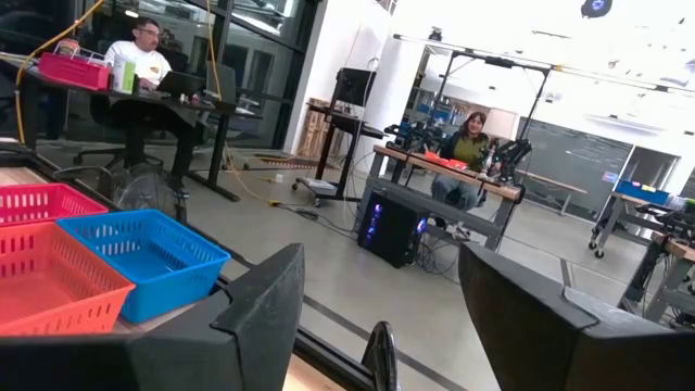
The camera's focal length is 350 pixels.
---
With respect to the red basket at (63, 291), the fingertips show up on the right side of the frame.
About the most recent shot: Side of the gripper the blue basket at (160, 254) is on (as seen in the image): left
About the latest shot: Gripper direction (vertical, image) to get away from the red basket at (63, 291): up.
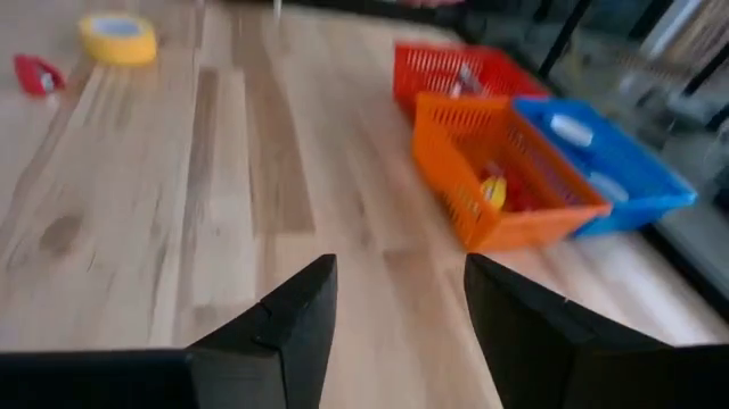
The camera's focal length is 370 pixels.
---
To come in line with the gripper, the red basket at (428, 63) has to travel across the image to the left.
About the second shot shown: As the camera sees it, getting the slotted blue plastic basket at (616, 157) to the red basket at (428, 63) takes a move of 0.186 m left, 0.120 m up and 0.060 m forward.
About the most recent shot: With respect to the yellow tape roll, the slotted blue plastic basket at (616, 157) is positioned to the right in the frame.
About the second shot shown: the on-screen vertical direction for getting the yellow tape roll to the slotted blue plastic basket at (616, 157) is down
